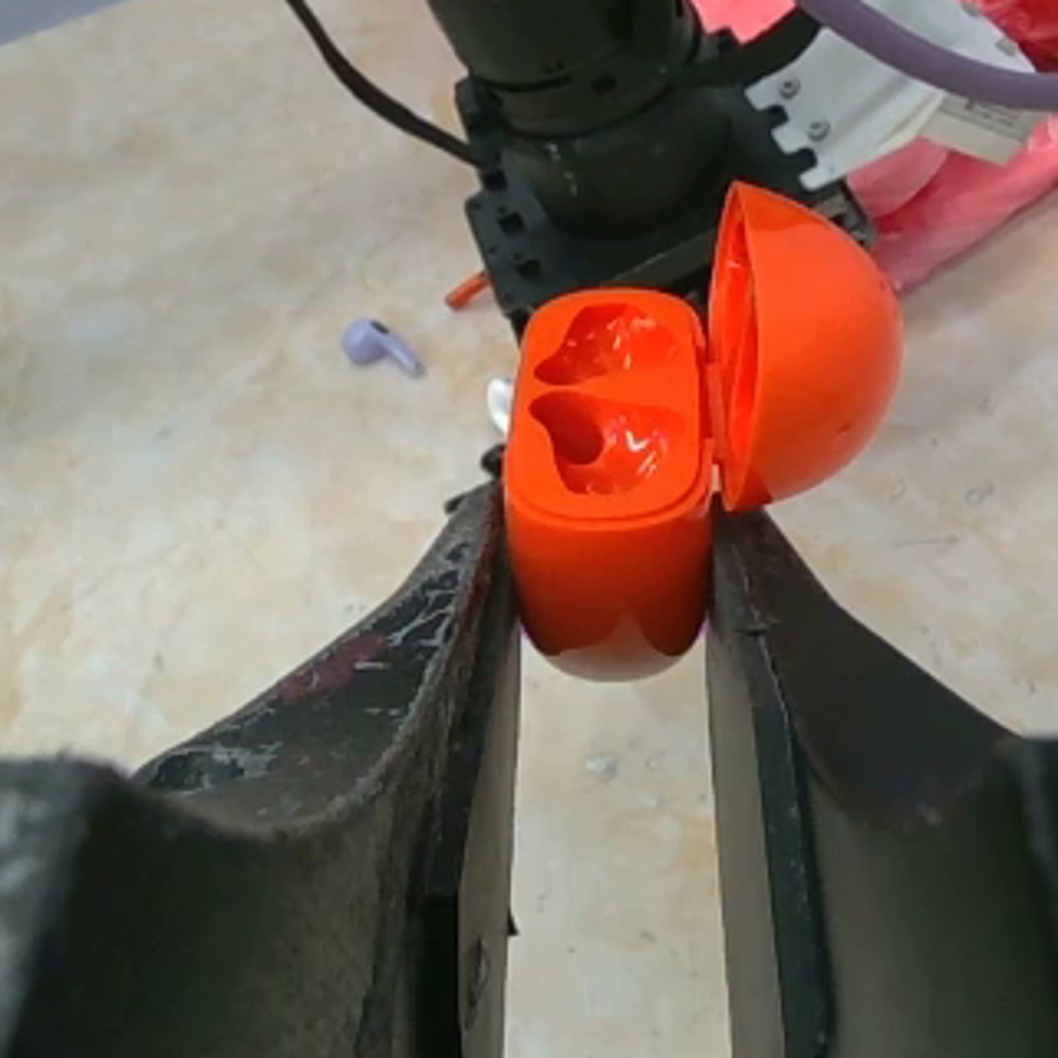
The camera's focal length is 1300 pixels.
What's the minimum gripper opening that fits around the lid at <802, 301>?

20mm.

how far away is the lid at <802, 301> from the camera in this shot

120mm.

Compute the real length of the lid at <802, 301>.

29mm.

